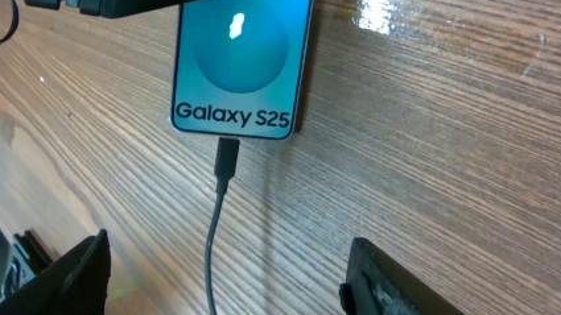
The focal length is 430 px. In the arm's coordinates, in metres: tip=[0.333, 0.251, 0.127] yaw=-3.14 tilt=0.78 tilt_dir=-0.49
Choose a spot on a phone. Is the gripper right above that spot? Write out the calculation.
Phone: pixel (242, 41)
Where the gripper would land: (424, 157)
Gap right in the image ≈ -0.083 m
Gap up in the image ≈ 0.054 m
Image right, in the arm's axes = (cos(yaw), sin(yaw)) = (cos(-3.14), sin(-3.14)) = (-1.000, -0.002)
Image up, in the arm's axes = (-sin(yaw), cos(yaw)) = (0.002, -1.000)
Move = gap right · image right + gap up · image up = -0.083 · (-1.000, -0.002) + 0.054 · (0.002, -1.000) = (0.083, -0.054) m
New position = tip + move = (0.333, 0.251) + (0.083, -0.054) = (0.416, 0.197) m
Length of the move = √(0.083² + (-0.054)²) = 0.099 m
Lined up (within 0.02 m)? 0.099 ≥ 0.02, so no
